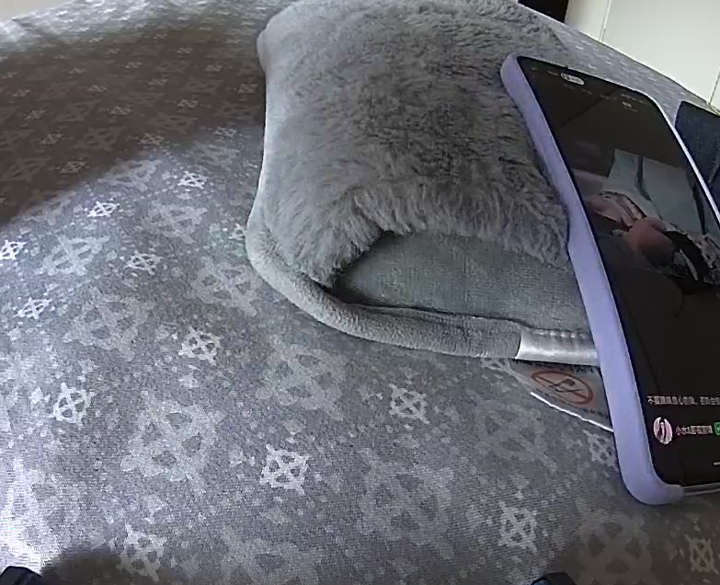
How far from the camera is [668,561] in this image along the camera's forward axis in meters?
0.121

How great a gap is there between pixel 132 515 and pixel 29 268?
9.9 centimetres

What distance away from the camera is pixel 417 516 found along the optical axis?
0.122 m

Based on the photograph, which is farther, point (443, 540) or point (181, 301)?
point (181, 301)

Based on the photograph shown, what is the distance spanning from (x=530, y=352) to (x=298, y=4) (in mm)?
230

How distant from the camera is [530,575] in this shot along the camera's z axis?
0.114 m

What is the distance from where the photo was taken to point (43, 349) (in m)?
0.140

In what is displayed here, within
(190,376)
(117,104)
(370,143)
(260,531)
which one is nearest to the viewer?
(260,531)

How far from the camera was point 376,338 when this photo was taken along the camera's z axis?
158 millimetres

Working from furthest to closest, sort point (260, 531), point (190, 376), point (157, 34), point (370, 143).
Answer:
1. point (157, 34)
2. point (370, 143)
3. point (190, 376)
4. point (260, 531)

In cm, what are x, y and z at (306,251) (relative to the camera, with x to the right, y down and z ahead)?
(-1.4, -1.1, 15.3)

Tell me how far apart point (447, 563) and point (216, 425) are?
6.5cm

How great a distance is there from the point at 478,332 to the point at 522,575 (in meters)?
0.072

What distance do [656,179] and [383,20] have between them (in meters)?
0.146

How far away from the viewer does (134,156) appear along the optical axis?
22.1cm

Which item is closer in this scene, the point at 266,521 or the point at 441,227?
the point at 266,521

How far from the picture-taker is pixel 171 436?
0.127m

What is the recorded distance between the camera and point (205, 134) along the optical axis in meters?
0.242

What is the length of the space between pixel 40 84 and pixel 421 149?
242mm

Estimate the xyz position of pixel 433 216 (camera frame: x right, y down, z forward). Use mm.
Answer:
(20, -21, 154)

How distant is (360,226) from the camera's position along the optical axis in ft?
0.498

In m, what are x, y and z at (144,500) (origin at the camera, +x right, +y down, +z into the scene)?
(-0.048, 0.046, 0.114)

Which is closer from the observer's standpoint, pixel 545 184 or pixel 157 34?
pixel 545 184
